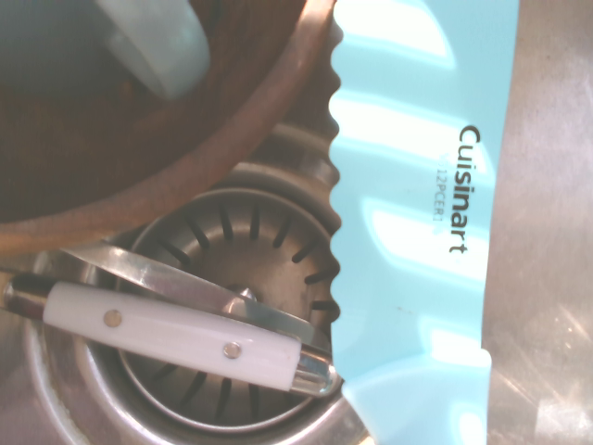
The segment joining pixel <293, 247> and the drain strainer located at <232, 278> has a length of 0.025 m.
The z-distance from the camera to the drain strainer located at <232, 278> is 0.206 m.
Pixel <293, 247> lies at roughly 0.205 m from the camera.
The distance between the lens and pixel <262, 249> is 0.206 m.
The depth at pixel <309, 182> is 0.199 m.
The depth at pixel <210, 271> is 0.207 m.
